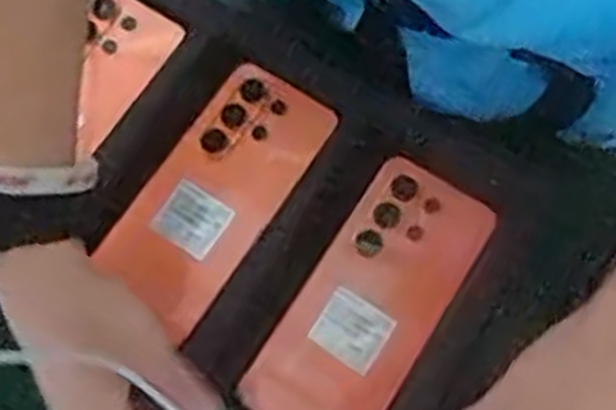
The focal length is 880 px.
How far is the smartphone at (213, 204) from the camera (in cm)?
53.9
